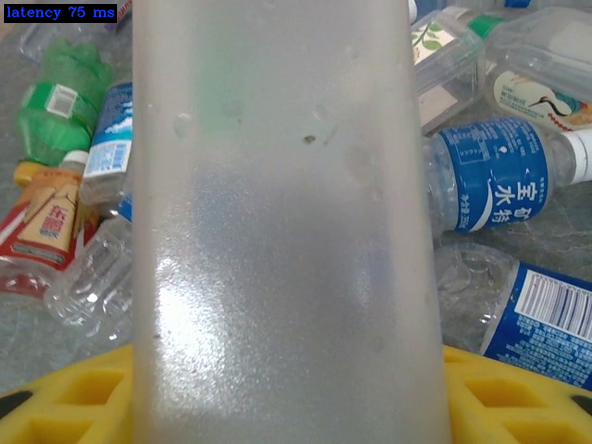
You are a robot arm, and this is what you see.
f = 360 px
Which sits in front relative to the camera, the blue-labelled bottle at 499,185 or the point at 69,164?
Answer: The blue-labelled bottle at 499,185
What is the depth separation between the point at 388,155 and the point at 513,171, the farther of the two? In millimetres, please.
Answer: Approx. 120 mm
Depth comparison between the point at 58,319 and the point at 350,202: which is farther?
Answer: The point at 58,319
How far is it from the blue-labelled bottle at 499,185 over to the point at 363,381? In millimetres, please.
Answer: Approx. 164 mm
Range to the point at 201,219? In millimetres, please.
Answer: Approx. 63 mm
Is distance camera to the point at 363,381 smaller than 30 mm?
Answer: No
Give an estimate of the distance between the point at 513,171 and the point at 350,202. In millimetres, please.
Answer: Approx. 161 mm
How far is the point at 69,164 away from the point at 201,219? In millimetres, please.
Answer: Approx. 321 mm
